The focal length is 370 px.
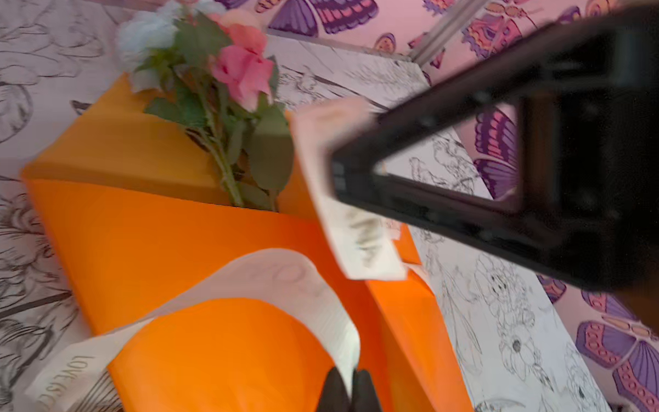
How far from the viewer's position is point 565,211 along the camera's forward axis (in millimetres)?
95

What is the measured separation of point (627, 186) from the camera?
0.277 ft

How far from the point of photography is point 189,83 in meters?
0.358

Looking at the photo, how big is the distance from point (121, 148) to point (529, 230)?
33.0 cm

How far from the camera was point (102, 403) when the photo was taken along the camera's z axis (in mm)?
243

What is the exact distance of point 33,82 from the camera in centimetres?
31.3

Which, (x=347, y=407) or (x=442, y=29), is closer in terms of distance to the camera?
(x=347, y=407)

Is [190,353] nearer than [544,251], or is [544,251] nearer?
[544,251]

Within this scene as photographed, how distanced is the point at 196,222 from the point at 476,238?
9.21 inches

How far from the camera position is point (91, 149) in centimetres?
31.5

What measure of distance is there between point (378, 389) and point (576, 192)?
26.8cm

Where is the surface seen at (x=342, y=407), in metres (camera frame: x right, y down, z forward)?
(0.003, 0.039, 0.080)

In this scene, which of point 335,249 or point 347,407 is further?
point 335,249

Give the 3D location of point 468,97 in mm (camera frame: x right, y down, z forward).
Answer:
(37, -27, 94)

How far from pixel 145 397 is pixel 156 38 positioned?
26.6 centimetres

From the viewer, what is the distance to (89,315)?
0.791 ft

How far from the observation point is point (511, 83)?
0.292ft

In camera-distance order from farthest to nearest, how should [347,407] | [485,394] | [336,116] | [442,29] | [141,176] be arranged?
[442,29] > [485,394] > [141,176] > [336,116] > [347,407]

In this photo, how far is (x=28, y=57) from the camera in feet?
1.045

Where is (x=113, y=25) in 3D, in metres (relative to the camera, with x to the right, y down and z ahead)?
(-0.220, -0.174, 0.379)

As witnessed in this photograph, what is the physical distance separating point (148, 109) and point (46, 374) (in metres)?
0.175

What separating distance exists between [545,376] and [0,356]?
0.612 metres

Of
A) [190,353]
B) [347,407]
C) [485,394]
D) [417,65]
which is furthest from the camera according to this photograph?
[417,65]
